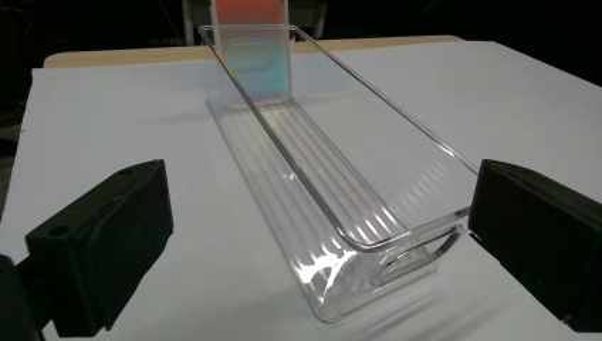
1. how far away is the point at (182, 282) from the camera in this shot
17.4 cm
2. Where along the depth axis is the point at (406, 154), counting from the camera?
29.9 cm
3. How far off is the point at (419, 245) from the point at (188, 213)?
14.8 cm
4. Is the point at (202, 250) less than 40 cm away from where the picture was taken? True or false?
true
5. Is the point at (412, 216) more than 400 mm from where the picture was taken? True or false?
false
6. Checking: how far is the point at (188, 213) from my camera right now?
21.0 cm
